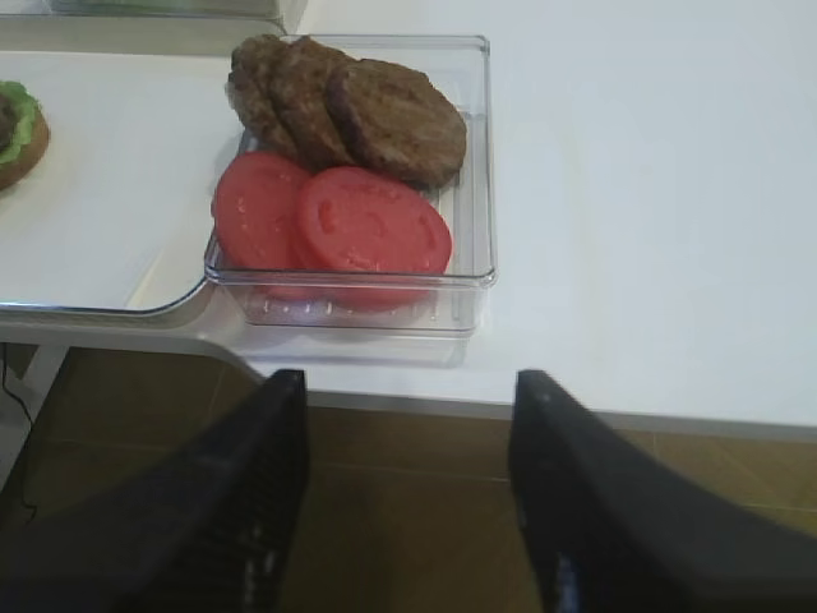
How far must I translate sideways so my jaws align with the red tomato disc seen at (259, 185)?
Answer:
7.5 cm left
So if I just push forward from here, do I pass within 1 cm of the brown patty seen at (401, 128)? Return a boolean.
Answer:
False
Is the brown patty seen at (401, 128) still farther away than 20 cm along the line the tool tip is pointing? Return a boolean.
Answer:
True
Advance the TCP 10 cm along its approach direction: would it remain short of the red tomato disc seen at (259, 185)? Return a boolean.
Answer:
True
